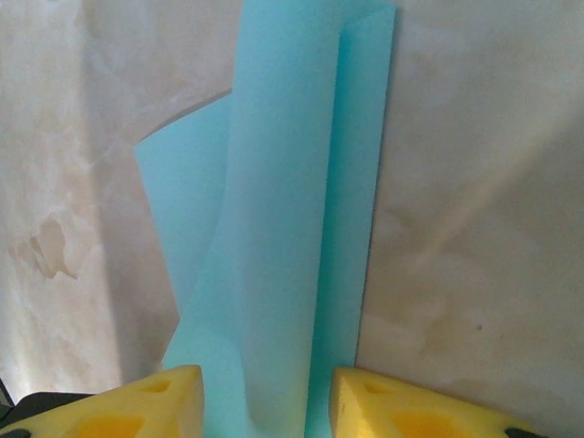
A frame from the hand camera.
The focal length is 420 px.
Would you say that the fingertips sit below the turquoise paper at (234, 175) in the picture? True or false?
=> True.
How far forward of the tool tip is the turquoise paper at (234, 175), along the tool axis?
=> About 1.9 cm along the axis.
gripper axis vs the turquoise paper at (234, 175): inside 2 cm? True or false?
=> False
